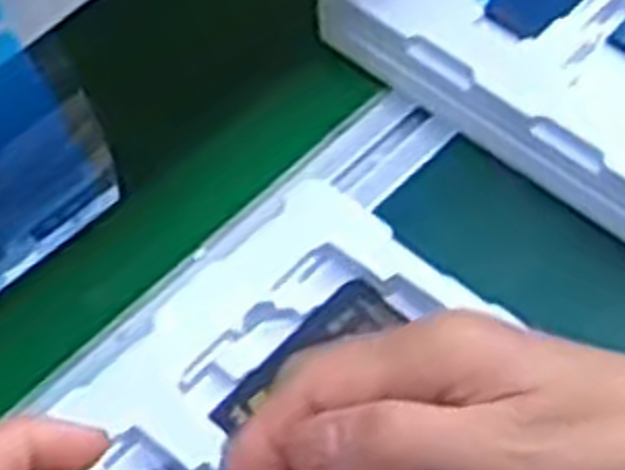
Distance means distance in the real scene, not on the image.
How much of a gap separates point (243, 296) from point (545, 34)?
206mm

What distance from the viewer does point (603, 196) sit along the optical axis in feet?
1.827

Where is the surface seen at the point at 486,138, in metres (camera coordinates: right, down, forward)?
(0.079, -0.043, 0.592)

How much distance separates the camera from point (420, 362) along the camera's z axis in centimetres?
35.0

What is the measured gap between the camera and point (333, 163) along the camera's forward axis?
1.998 feet

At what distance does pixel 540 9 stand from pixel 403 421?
0.317m

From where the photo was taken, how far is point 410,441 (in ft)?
1.091

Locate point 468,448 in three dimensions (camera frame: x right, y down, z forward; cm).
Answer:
(4.0, 5.5, 33.2)

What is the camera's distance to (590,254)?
58.4cm

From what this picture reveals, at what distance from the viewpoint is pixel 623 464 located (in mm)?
338

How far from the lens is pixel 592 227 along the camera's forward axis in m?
0.581

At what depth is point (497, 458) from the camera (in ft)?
1.091

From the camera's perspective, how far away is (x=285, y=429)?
1.158ft

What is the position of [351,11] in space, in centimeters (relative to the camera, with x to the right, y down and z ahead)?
(1.8, -10.1, 60.2)
